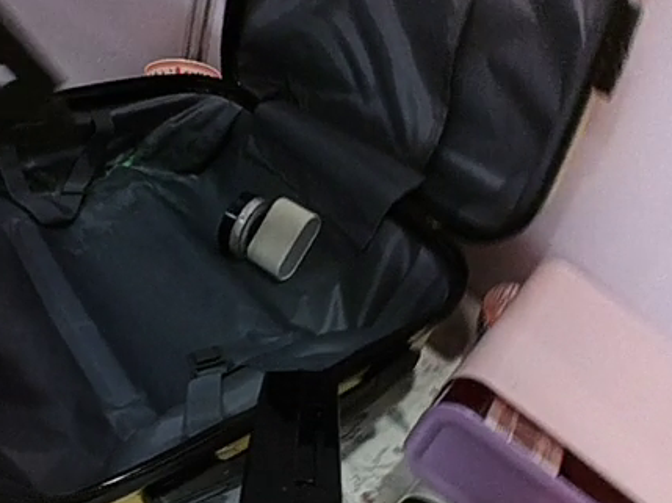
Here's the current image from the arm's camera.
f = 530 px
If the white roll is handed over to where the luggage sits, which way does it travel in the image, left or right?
left
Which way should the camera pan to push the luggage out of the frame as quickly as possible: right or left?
right
